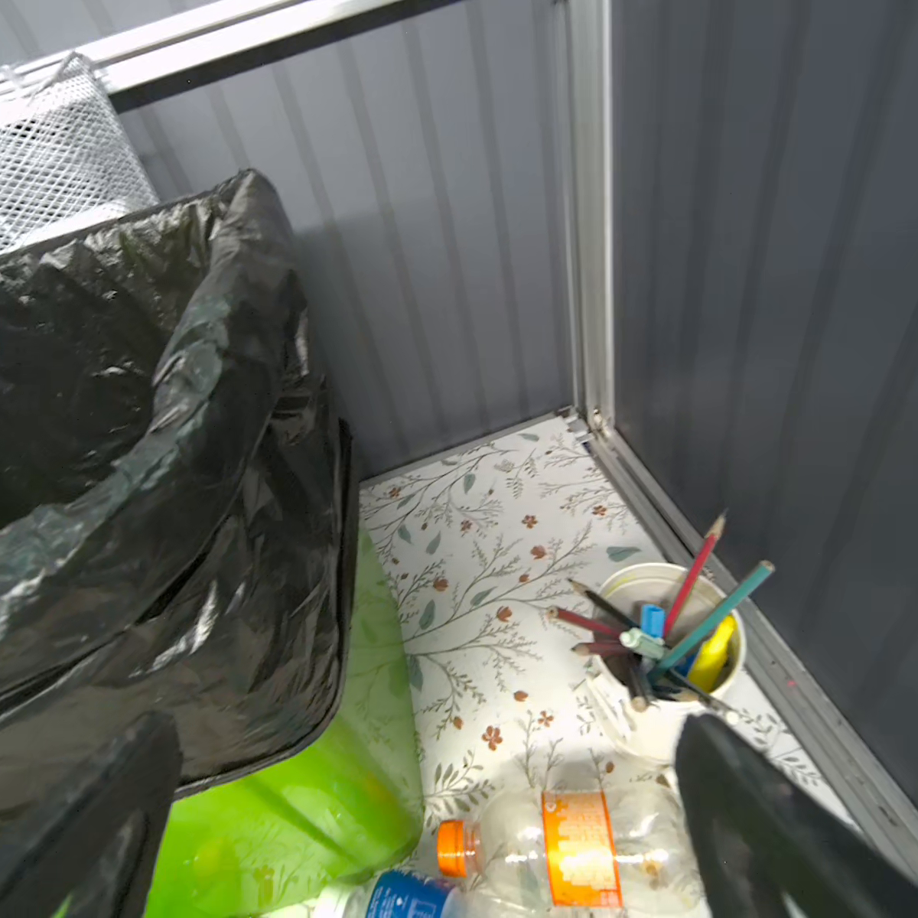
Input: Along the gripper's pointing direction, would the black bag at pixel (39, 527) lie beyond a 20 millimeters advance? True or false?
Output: true
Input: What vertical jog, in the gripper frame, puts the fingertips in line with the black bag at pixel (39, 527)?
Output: up by 23 millimeters
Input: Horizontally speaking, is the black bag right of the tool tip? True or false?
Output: false
